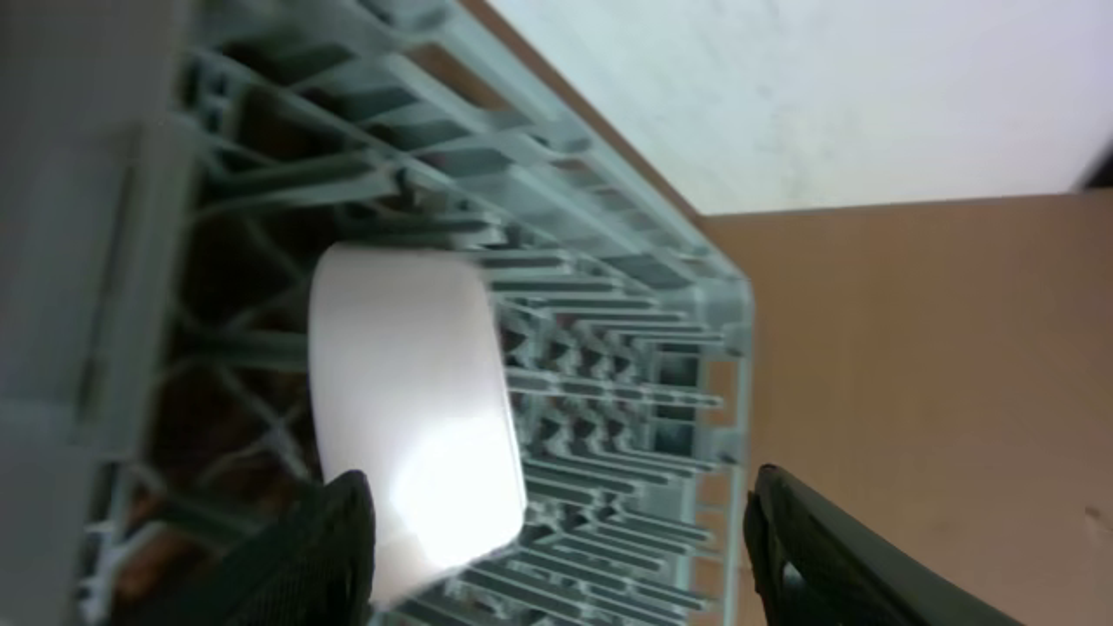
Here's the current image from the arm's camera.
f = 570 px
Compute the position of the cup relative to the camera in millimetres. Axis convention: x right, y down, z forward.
(-36, 24, 151)
